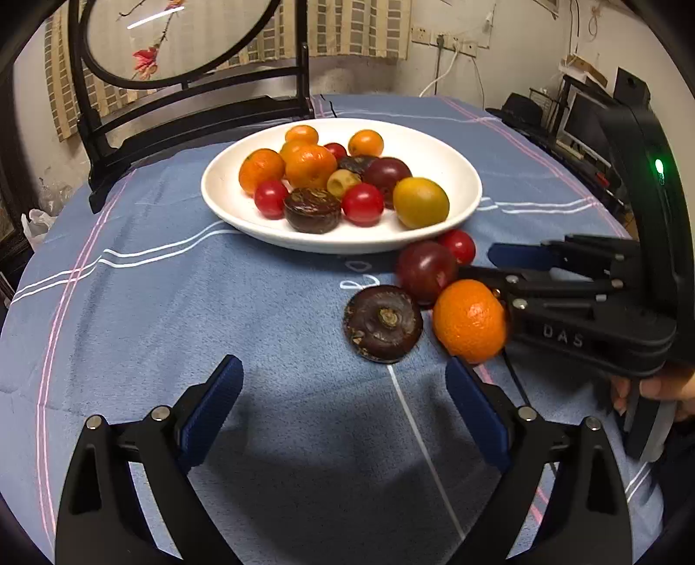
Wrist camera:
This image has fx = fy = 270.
Query: Judging from the image, how far is the surface at (162,175) from the surface at (334,117)? Report lengths in centimeters.
Result: 29.9 centimeters
Query: Judging from the image, how far is the surface at (361,350) from the surface at (477,244)? Report lengths in centimeters.
Result: 14.0 centimeters
Query: Judging from the image, how far is the surface at (379,277) from the surface at (316,68)? Report lengths in centimeters.
Result: 102.5 centimeters
Query: How far does the surface at (361,350) lie from the point of view of this shot? Report lengths in centimeters.
Result: 13.0 centimeters
Query: Seen from the camera, which is farther off, the surface at (537,363) or the surface at (162,175)?
Result: the surface at (162,175)
Query: depth from camera for the surface at (477,244)
Report lengths in centimeters.
Result: 19.9 centimeters
Query: How do the surface at (316,68) and the surface at (334,117) compare, which is closer to the camera?
Result: the surface at (334,117)
Query: Report the depth value at the surface at (379,277). Report lengths in centimeters.
Result: 17.5 centimeters
